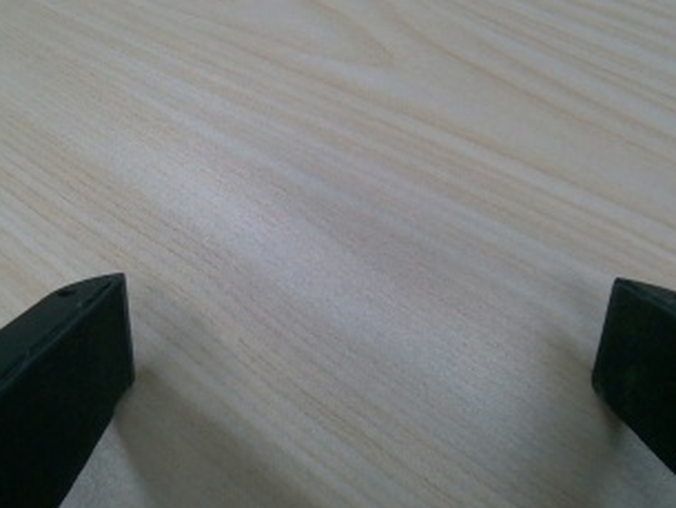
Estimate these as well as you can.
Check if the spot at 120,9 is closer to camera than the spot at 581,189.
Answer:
Nope
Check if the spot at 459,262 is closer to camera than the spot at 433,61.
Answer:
Yep
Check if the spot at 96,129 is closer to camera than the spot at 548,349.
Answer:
Nope
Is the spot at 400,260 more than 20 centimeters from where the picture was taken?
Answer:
Nope
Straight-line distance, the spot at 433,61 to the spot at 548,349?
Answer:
Roughly 8.5 centimeters
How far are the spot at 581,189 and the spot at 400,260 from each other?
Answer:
Roughly 5.0 centimeters
